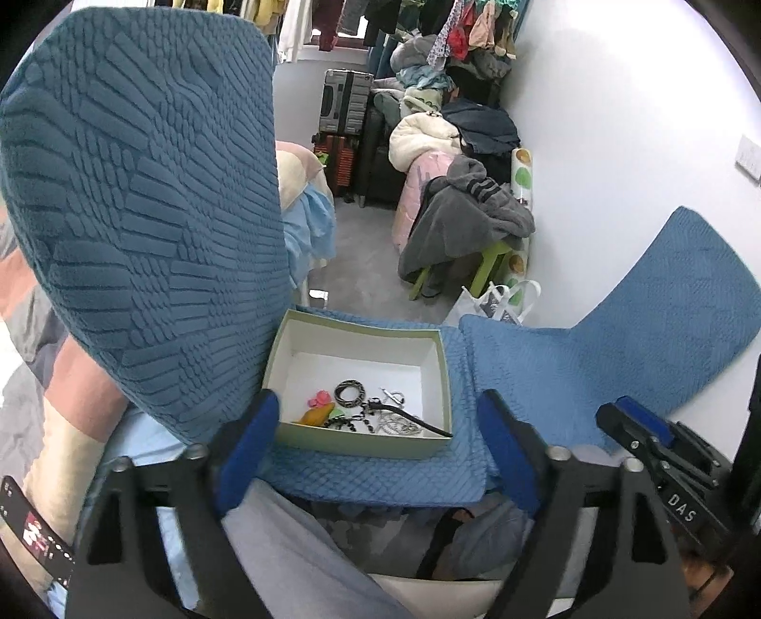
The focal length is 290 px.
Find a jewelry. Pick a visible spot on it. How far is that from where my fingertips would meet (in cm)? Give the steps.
Where the fingertips would meet: at (376, 390), depth ≈ 13.1 cm
Jewelry: at (345, 385), depth ≈ 47.1 cm
Forward = object depth − fingertip depth = 47.1 − 13.1 = 34.0 cm
Right of the fingertips ≈ -5.2 cm
Down from the fingertips ≈ 8.4 cm
Distance = √(forward² + right² + down²) = √(34.0² + (-5.2)² + 8.4²) = 35.4 cm
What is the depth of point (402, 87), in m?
1.327
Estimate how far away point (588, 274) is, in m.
0.740
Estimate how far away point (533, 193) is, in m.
1.043
